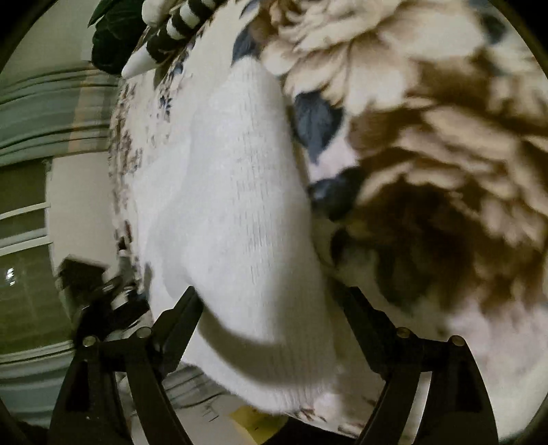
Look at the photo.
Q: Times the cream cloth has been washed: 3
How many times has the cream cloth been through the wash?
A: The cream cloth has been washed 3 times.
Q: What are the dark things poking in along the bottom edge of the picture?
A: The gripper's black fingers
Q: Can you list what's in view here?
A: A crumpled cream cloth, floral-patterned fabric, a black and white striped item, grey-green draped fabric, a bit of something yellow and black gripper fingers.
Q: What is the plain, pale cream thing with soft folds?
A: A crumpled piece of cloth
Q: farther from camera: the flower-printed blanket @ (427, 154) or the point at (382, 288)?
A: the point at (382, 288)
